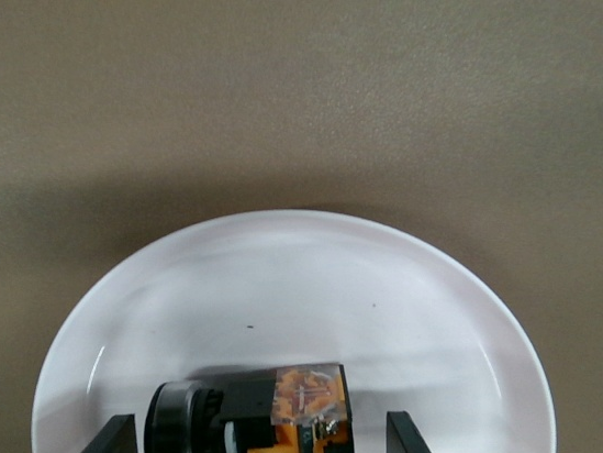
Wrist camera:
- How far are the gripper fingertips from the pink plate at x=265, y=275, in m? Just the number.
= 0.059
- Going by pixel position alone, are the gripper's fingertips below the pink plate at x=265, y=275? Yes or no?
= yes
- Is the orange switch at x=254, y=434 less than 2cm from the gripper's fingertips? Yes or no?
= no
